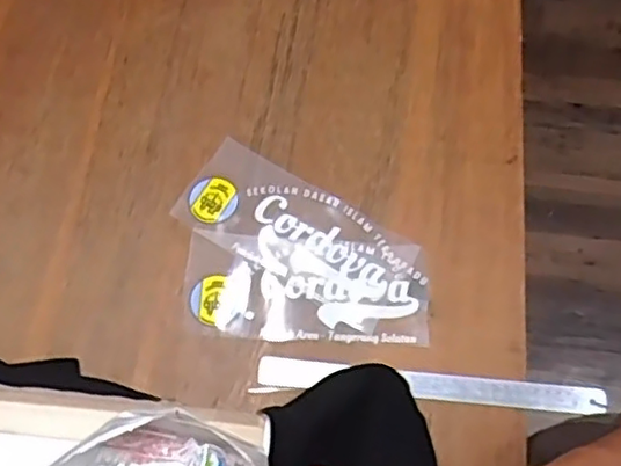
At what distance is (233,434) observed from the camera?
1.760 ft

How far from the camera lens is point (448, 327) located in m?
0.739

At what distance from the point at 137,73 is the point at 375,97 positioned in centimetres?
27.4

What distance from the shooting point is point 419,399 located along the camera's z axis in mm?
711

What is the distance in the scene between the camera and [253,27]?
0.859 metres

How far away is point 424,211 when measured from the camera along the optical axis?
2.567 feet

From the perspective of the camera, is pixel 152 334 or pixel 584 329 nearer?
pixel 152 334

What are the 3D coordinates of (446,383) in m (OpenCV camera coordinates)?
(0.133, 0.146, 0.716)

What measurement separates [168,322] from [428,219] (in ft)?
0.956

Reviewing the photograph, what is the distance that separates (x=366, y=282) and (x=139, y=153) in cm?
28.7

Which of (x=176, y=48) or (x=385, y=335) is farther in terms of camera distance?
(x=176, y=48)

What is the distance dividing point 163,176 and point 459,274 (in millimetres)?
332

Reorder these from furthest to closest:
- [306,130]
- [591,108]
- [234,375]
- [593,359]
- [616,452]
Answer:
[591,108] → [593,359] → [306,130] → [234,375] → [616,452]

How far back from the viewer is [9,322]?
73.2cm

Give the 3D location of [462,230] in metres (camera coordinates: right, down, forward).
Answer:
(0.162, -0.003, 0.780)

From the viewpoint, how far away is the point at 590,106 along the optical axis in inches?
68.32

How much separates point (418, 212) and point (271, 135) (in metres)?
0.183

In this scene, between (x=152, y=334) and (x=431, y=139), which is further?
(x=431, y=139)

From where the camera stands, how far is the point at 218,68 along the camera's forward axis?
0.848 m

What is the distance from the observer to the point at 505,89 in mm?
830

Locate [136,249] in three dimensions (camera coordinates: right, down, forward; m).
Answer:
(-0.184, 0.018, 0.769)

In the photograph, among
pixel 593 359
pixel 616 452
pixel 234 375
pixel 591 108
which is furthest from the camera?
pixel 591 108

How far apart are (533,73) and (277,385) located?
4.148 ft
